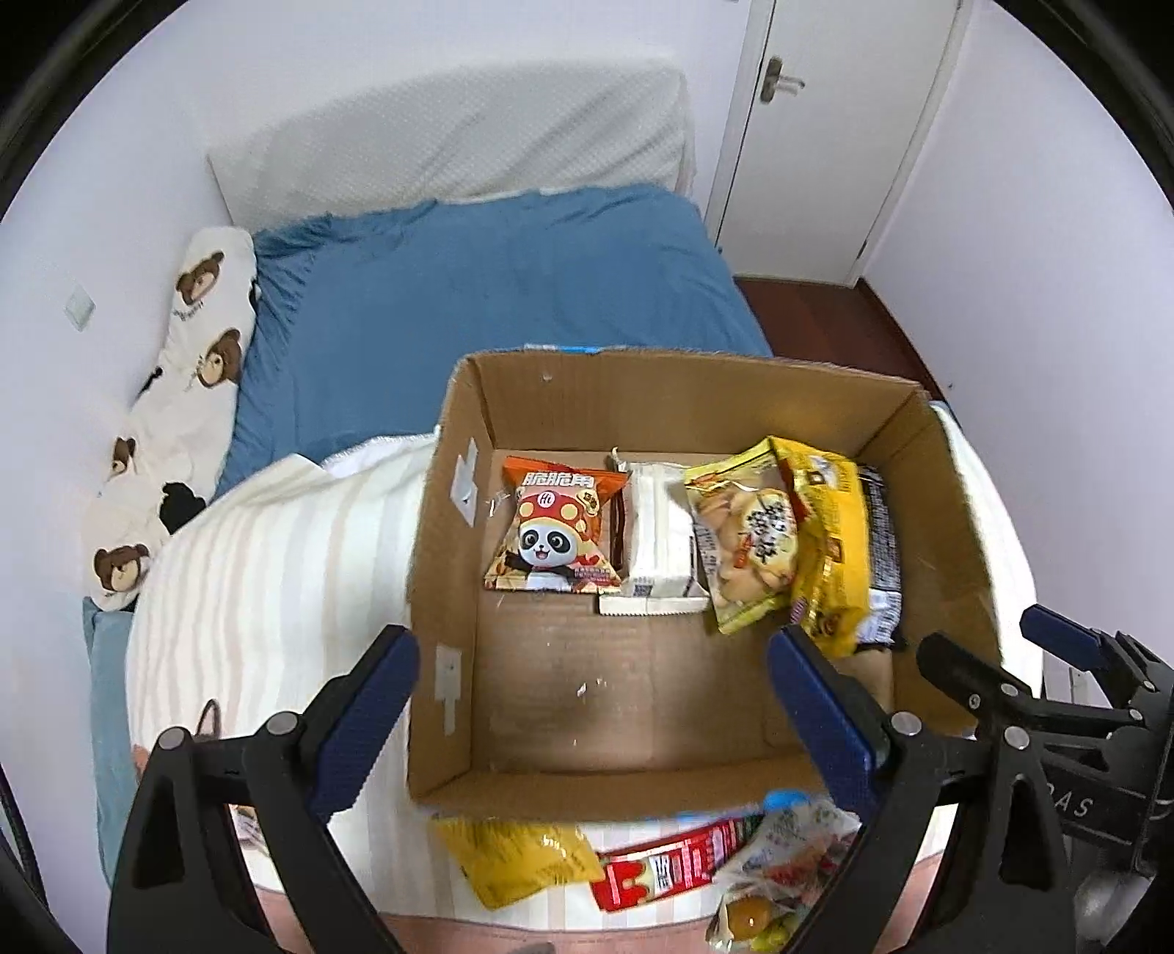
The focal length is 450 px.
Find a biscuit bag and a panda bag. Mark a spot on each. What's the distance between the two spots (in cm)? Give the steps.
Biscuit bag: at (748, 508), depth ≈ 28.6 cm
Panda bag: at (548, 548), depth ≈ 28.1 cm
Gap in the image plane ≈ 13.2 cm
Depth gap = 28.6 - 28.1 = 0.5 cm
Distance = sqrt(gap in the image plane^2 + depth gap^2) = sqrt(13.2^2 + 0.5^2) = 13.2 cm
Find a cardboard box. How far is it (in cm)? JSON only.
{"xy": [548, 707], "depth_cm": 27.2}
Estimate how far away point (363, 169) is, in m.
0.956
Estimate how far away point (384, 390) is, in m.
0.804
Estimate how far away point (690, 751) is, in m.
0.263
